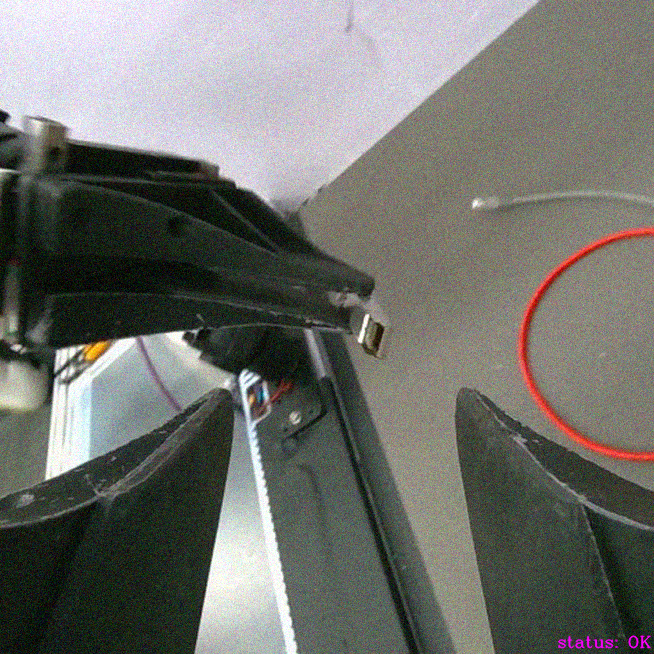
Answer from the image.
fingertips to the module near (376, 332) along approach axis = 0.05 m
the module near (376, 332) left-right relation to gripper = right
